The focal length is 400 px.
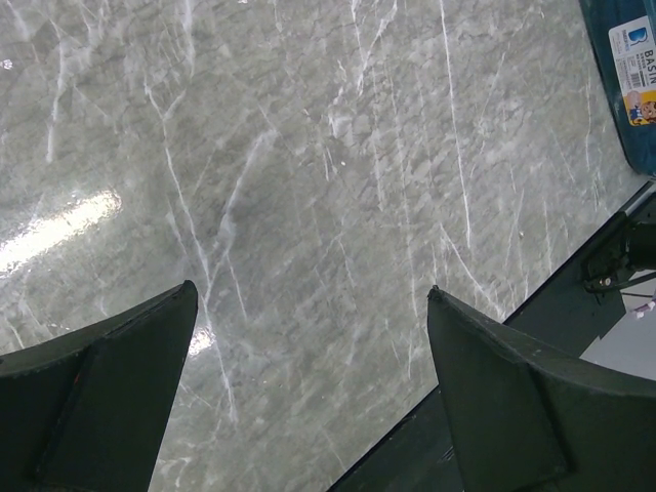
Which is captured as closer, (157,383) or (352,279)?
(157,383)

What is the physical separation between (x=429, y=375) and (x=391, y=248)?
0.146m

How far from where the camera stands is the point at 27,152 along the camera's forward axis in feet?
0.893

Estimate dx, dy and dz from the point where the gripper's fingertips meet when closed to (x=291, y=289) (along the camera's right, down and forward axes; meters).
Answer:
(-0.025, 0.019, 0.207)

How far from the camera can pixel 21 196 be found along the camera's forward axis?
0.272 metres

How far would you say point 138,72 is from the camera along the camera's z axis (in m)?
0.298

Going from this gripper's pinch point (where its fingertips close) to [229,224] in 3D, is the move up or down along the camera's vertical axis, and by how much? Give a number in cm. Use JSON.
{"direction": "up", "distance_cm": 3.7}

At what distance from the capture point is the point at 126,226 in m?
0.299

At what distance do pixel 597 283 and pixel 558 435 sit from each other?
556mm

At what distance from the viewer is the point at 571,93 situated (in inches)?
19.68

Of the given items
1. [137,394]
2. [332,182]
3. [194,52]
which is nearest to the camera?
[137,394]

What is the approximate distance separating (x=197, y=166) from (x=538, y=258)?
1.334 ft

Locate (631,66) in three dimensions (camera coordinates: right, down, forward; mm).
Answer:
(374, -223, 486)

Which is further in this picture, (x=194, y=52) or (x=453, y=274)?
(x=453, y=274)

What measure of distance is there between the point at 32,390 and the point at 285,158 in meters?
0.299

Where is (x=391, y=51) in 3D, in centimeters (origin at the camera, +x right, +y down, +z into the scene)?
(6.3, -19.2, 38.8)

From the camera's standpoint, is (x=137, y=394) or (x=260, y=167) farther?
(x=260, y=167)

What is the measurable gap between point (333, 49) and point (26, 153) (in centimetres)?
25.8

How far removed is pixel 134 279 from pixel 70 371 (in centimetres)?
24.5

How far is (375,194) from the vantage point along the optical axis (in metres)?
0.388

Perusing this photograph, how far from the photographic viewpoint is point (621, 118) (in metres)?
0.527

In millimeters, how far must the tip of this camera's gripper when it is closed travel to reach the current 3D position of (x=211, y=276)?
198

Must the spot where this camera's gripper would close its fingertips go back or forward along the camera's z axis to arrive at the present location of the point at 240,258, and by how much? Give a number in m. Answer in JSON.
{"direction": "forward", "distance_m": 0.187}

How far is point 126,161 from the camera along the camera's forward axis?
0.297m

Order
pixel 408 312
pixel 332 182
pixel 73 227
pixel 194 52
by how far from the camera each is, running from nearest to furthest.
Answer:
pixel 73 227 < pixel 194 52 < pixel 332 182 < pixel 408 312

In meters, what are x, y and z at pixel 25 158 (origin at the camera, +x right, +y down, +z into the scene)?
(-0.206, -0.062, 0.272)

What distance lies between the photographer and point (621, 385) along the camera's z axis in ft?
0.215
